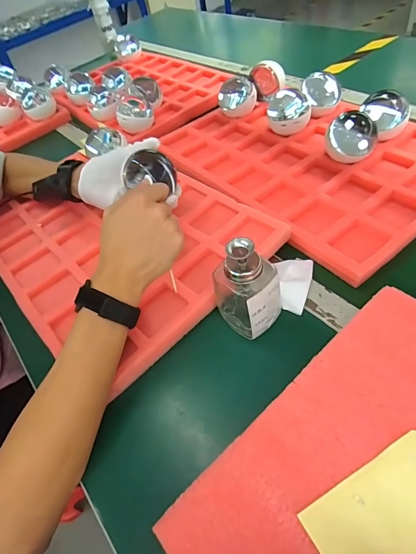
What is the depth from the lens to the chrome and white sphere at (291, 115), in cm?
62.6
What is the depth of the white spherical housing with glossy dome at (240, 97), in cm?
71.2
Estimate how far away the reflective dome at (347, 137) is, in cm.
54.9
